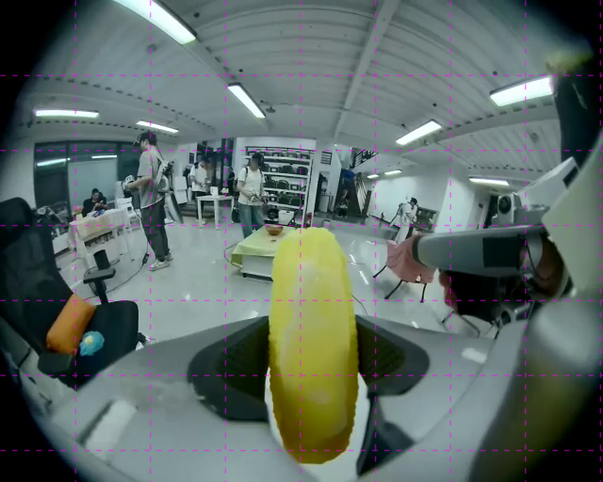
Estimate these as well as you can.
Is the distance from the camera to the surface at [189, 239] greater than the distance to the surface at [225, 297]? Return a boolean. true
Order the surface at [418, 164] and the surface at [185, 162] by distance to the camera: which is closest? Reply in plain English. The surface at [418, 164], I think.
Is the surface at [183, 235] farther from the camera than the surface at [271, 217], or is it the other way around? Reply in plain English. The surface at [271, 217] is the more distant one.
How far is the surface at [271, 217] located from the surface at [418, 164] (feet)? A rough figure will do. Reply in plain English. Around 15 feet.
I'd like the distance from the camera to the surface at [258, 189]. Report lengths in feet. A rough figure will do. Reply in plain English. About 7 feet from the camera.
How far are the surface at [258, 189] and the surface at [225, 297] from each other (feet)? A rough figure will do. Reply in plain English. Looks like 5 feet.
